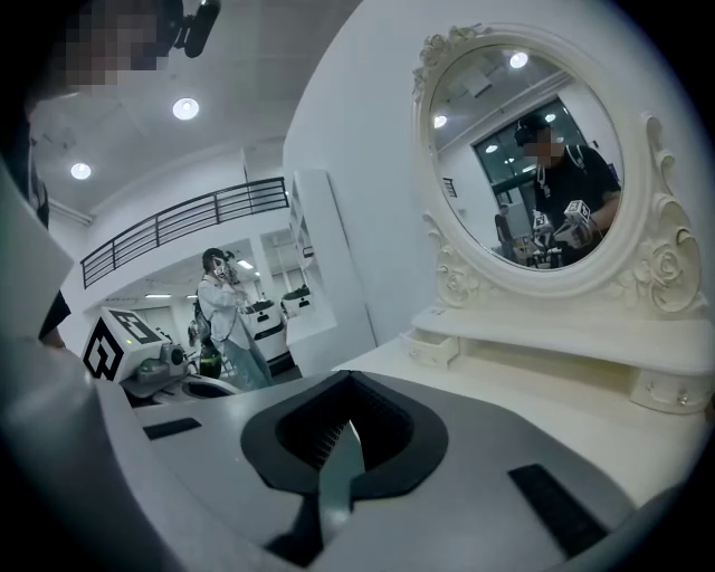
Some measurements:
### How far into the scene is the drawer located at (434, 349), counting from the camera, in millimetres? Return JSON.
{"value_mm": 377}

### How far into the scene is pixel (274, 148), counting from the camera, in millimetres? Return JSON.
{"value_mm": 3386}

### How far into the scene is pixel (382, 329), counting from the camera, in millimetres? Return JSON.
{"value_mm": 1091}

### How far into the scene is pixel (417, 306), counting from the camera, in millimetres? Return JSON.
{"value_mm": 710}

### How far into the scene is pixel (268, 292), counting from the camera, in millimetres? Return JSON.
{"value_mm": 3135}

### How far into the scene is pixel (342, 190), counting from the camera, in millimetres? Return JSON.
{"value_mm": 1038}

